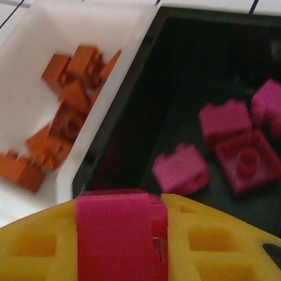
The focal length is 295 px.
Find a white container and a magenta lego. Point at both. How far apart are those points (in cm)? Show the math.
White container: pixel (4, 109), depth ≈ 26.1 cm
Magenta lego: pixel (111, 226), depth ≈ 6.2 cm
Gap in the image plane ≈ 10.0 cm
Depth gap = 26.1 - 6.2 = 19.9 cm
Total distance = sqrt(gap in the image plane^2 + depth gap^2) = sqrt(10.0^2 + 19.9^2) = 22.3 cm
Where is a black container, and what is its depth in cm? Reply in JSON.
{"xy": [174, 57], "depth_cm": 22.8}
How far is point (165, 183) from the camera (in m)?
0.192
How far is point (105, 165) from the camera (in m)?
0.173
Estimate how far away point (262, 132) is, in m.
0.214
